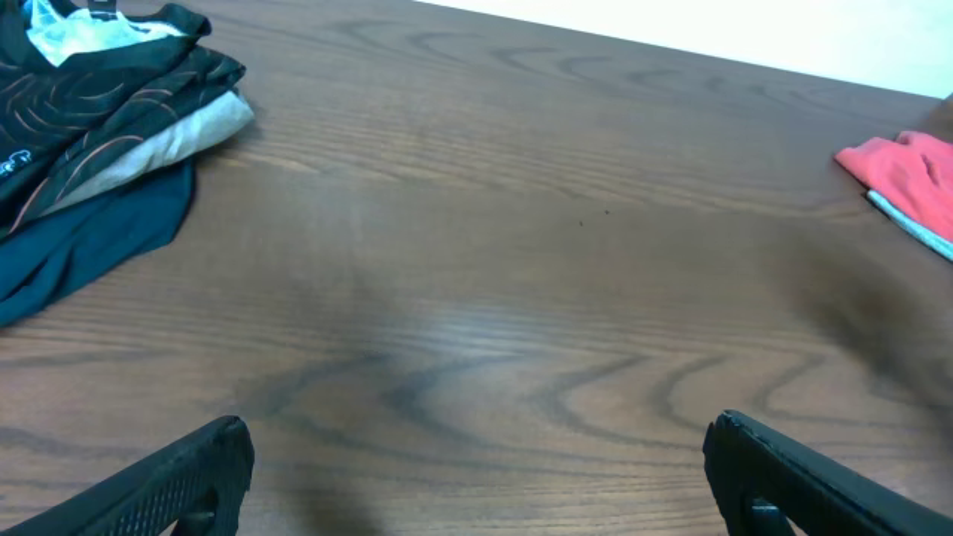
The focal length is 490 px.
### Looking at this frame, how far are the fingertips from the black fabric at (70, 246)? Measure in centimeters. Leave out the unit.
36.0

